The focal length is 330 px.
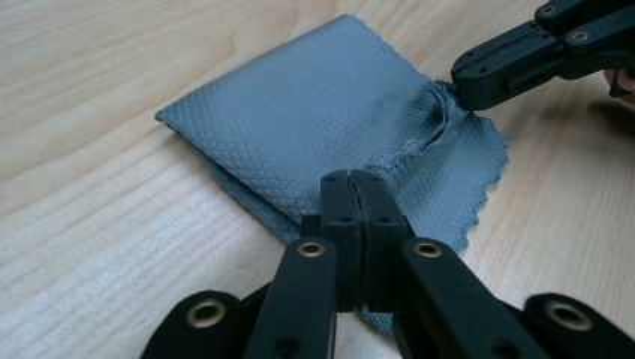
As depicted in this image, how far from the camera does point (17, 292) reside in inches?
3.75

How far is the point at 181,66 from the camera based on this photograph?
0.155 m

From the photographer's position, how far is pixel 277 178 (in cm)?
10.6

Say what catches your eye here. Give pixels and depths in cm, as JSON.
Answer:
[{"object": "cloth", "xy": [300, 112], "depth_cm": 13.5}]

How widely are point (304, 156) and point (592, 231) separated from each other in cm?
14.4

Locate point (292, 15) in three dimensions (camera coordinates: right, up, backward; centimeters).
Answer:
(-1.4, 9.9, -19.5)

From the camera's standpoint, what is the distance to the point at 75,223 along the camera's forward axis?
10.8cm

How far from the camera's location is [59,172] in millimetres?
116

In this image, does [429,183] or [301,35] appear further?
[301,35]

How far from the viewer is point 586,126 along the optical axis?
19.9 centimetres

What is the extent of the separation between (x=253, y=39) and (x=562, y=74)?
0.482ft

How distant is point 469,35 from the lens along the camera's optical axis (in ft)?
0.744

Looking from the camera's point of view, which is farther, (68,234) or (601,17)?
(601,17)

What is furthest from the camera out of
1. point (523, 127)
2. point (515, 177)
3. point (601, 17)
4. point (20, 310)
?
point (523, 127)

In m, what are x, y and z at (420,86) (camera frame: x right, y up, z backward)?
(0.055, 0.049, -0.170)

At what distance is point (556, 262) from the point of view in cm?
13.9

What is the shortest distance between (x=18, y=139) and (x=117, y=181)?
1.60 inches

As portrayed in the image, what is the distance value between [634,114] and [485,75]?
0.544ft
